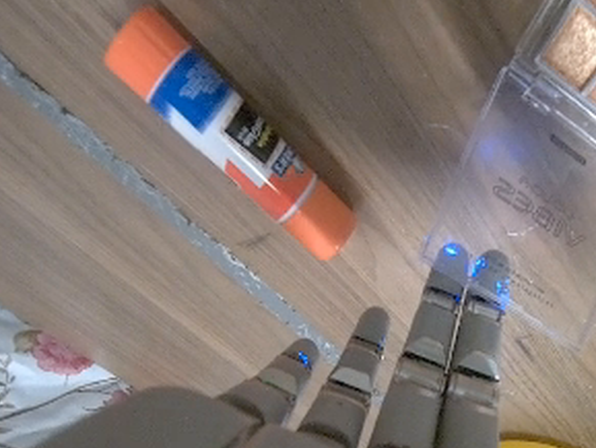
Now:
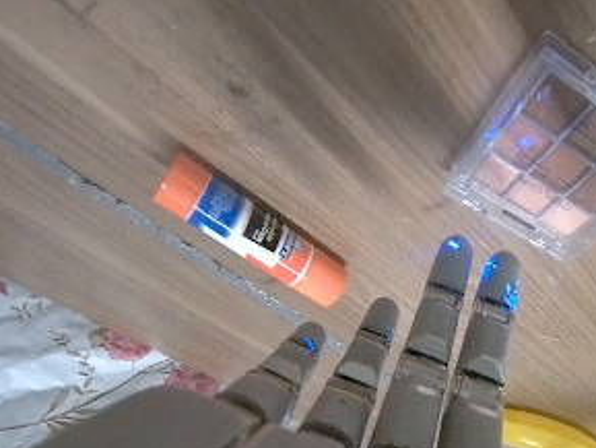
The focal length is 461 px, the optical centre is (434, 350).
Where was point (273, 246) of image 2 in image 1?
[264, 155]
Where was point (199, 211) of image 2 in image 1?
[168, 86]
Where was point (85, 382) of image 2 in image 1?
[0, 394]
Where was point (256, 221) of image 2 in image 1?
[245, 118]
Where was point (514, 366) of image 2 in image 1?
[546, 374]
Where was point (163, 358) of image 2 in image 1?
[107, 375]
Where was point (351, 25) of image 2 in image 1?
out of view
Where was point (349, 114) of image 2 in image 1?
out of view
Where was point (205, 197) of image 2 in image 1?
[179, 69]
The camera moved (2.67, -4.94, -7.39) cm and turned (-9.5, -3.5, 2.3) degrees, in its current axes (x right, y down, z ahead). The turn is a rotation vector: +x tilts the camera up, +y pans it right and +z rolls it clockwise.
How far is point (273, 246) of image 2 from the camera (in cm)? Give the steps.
Match in image 1: (264, 155)
Lens distortion: small, but non-square pixels can throw off triangulation
Depth by eye ≈ 25.5 cm
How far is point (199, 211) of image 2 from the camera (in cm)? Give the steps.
Match in image 1: (168, 86)
Lens distortion: small, but non-square pixels can throw off triangulation
Depth by eye ≈ 23.5 cm
